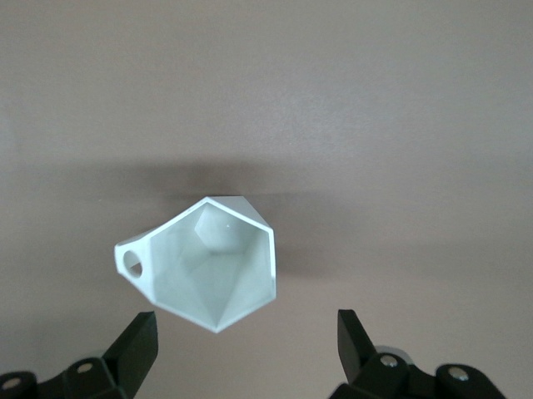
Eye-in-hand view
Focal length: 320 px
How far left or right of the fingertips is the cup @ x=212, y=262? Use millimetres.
I'd say 34 millimetres to the left.
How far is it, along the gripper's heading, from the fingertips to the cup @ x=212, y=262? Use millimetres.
103 millimetres along the approach axis.
